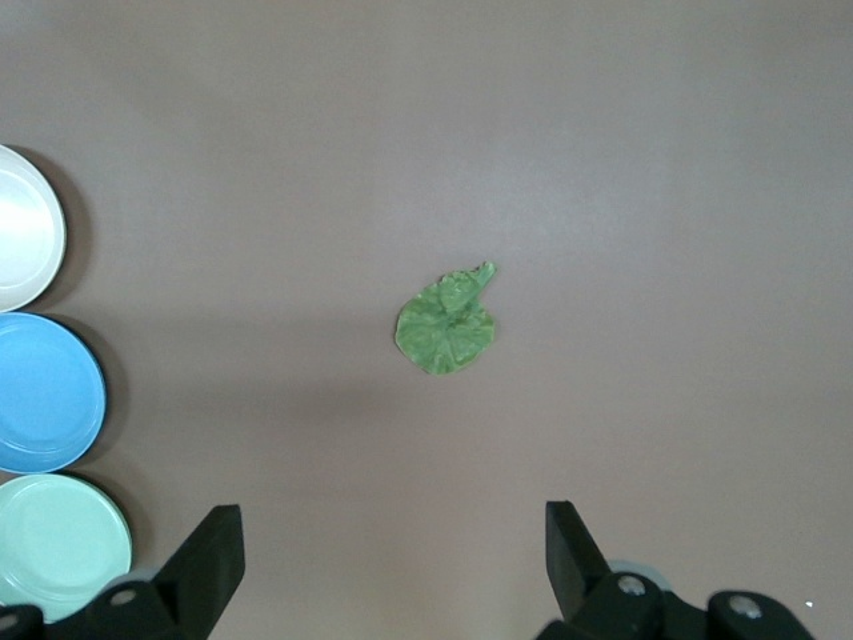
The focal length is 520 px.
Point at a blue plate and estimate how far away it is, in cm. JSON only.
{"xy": [51, 380], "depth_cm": 63.1}
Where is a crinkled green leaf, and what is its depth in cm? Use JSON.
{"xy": [445, 327], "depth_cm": 61.2}
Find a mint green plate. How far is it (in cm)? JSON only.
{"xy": [63, 532], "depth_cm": 64.4}
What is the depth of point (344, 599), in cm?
67.5
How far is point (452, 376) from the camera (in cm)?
62.9
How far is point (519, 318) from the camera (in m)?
0.618
